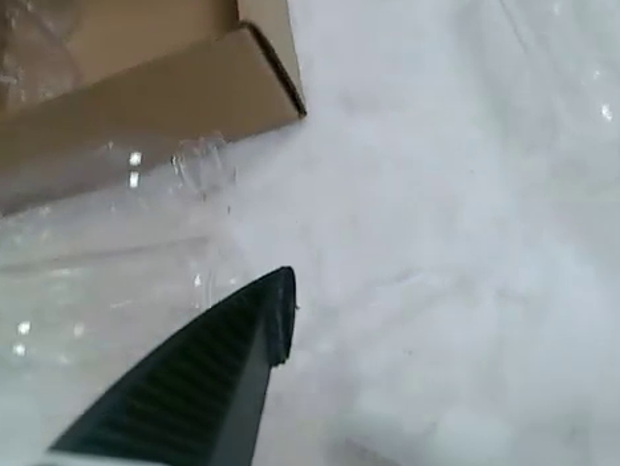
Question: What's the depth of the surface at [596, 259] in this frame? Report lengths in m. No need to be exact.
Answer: Approximately 0.18 metres.

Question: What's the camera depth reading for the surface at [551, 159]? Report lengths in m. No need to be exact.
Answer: Approximately 0.20 metres.

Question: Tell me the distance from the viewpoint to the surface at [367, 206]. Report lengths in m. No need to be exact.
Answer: Approximately 0.21 metres.

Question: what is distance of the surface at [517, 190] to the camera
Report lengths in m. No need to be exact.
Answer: Approximately 0.20 metres.

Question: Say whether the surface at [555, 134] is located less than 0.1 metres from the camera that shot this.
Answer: No.

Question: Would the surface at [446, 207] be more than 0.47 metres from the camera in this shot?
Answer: No.

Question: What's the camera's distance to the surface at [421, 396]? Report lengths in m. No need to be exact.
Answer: Approximately 0.18 metres.

